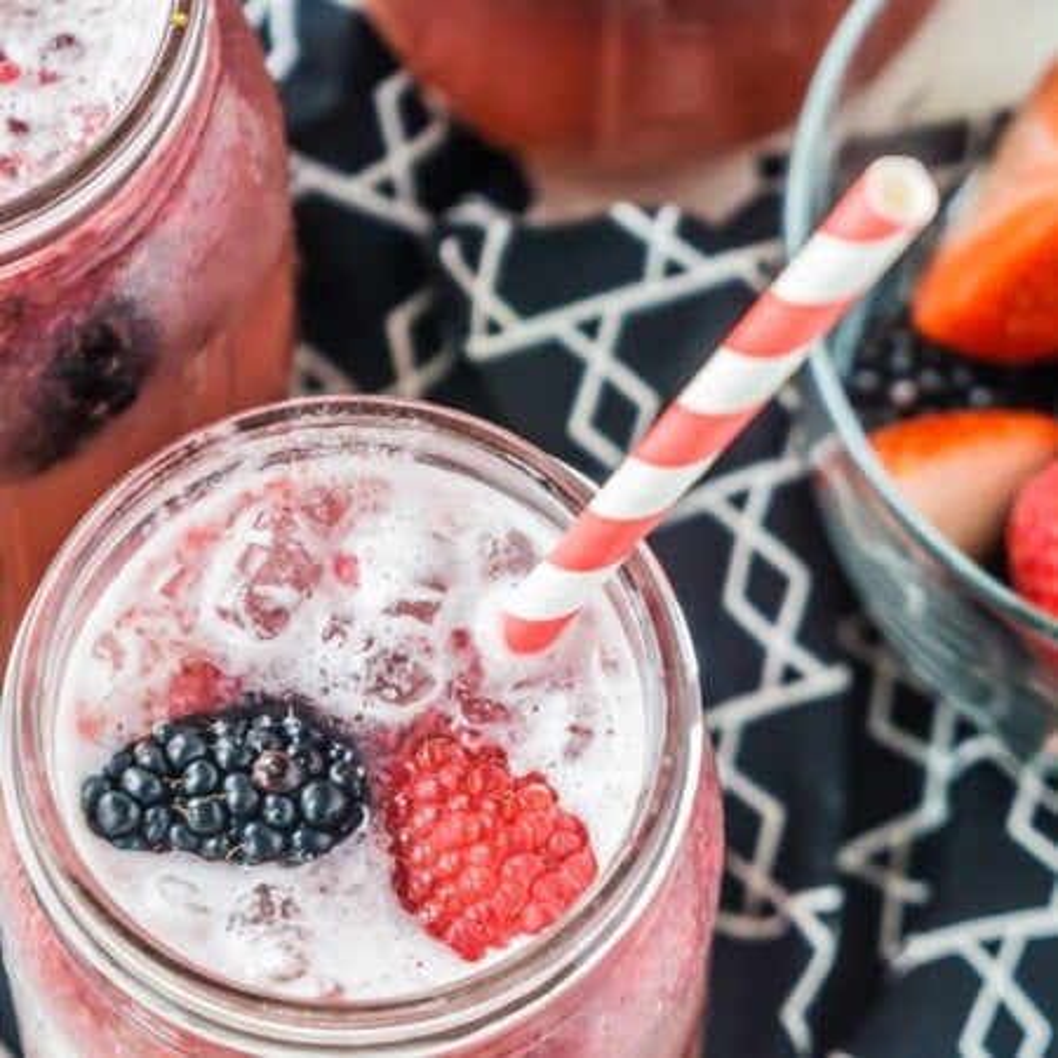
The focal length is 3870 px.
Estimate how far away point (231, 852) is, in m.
0.400
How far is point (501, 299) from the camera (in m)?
0.514
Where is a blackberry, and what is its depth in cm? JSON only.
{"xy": [233, 786], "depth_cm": 39.8}
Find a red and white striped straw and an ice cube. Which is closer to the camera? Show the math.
Red and white striped straw: pixel (727, 393), depth: about 37.5 cm
Ice cube: pixel (271, 574), depth: about 42.0 cm
Depths: 37.5 < 42.0
Answer: red and white striped straw
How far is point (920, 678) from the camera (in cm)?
50.8
